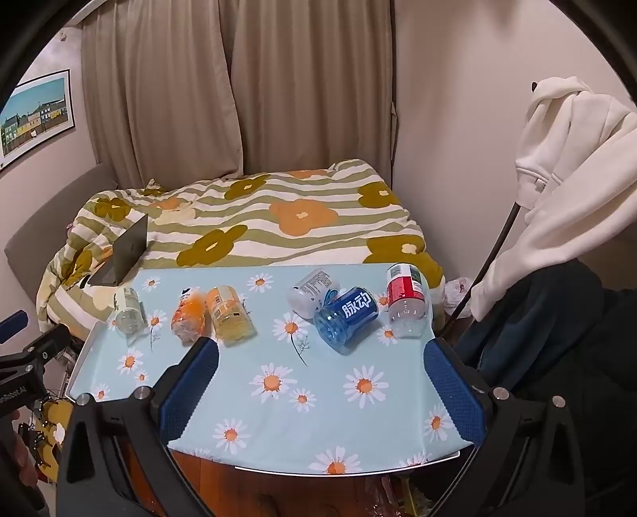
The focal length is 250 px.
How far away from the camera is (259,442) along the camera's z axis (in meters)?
0.26

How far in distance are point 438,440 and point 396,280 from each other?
26.8 cm

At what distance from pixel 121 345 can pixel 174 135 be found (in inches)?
59.34

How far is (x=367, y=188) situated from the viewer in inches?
45.91

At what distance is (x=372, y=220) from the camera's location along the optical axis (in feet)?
3.14

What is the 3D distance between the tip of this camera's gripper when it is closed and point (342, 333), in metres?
0.22

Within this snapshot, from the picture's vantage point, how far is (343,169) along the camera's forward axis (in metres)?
1.35

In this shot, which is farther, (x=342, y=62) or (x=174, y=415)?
(x=342, y=62)

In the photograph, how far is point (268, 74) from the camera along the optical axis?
1104mm

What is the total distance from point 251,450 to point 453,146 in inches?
42.53

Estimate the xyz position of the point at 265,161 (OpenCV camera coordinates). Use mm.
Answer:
(-359, -740, 1507)

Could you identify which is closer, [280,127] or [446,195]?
[446,195]

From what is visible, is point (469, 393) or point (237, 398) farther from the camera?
point (237, 398)

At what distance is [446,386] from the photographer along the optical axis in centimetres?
8.5

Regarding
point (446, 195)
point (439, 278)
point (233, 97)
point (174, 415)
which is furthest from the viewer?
point (233, 97)

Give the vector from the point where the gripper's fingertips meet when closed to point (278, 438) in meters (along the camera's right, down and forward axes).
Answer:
(-0.055, 0.183, 0.134)

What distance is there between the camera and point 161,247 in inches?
36.79

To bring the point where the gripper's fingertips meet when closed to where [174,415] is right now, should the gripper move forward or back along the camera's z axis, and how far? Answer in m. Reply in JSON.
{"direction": "back", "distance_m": 0.067}

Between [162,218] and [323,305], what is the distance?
109.9cm

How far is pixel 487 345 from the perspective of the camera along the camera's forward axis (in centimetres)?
27.5

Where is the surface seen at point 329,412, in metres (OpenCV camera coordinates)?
(0.014, 0.192, 0.294)

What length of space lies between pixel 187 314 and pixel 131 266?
79.0 centimetres

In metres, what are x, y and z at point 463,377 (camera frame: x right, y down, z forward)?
(0.055, 0.041, 0.075)

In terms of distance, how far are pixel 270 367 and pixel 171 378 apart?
0.30 meters

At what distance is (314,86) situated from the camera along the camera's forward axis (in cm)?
118.2

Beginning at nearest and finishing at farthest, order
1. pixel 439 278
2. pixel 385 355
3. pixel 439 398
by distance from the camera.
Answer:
pixel 439 398
pixel 385 355
pixel 439 278

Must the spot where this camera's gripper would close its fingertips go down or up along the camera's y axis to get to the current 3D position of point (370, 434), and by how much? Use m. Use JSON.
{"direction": "down", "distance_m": 0.179}
